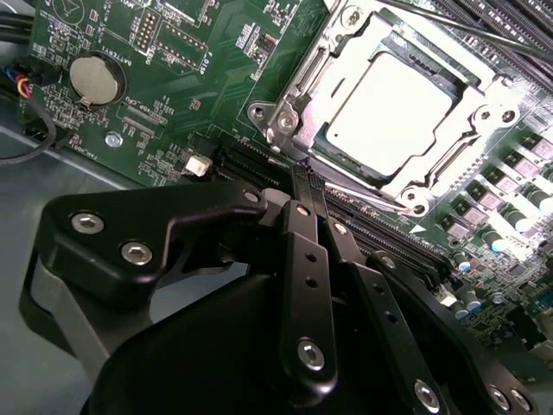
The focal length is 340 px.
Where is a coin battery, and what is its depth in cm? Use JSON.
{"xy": [98, 78], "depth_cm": 14.1}
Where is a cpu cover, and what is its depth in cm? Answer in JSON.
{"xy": [313, 131], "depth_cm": 14.8}
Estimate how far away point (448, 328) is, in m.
0.092
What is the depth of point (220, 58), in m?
0.141
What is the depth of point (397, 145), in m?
0.150
